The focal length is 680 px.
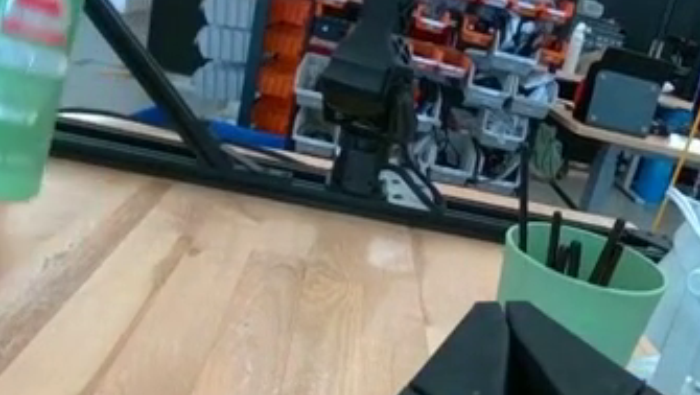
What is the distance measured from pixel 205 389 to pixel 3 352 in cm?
10.8

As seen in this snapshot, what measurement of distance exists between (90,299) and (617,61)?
79.36 inches

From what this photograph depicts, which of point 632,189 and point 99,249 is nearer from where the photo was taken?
point 99,249

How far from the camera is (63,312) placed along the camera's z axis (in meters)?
0.432

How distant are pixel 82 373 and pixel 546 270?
251 millimetres

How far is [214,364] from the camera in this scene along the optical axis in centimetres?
40.8

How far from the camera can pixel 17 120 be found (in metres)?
0.353

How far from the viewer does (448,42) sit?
222.1 cm

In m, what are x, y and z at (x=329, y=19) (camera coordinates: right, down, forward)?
(-0.062, -0.601, 2.348)

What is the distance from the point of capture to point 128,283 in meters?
0.480

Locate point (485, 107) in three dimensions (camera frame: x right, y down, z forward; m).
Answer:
(0.448, -0.293, 2.195)

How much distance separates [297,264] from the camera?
558 millimetres

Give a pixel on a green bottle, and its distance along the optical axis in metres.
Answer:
(9, 42), 0.341 metres

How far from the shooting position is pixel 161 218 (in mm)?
595

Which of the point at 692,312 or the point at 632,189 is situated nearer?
the point at 692,312

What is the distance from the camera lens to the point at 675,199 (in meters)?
0.418

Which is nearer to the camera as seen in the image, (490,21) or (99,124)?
(99,124)

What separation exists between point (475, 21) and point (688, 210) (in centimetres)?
186.7
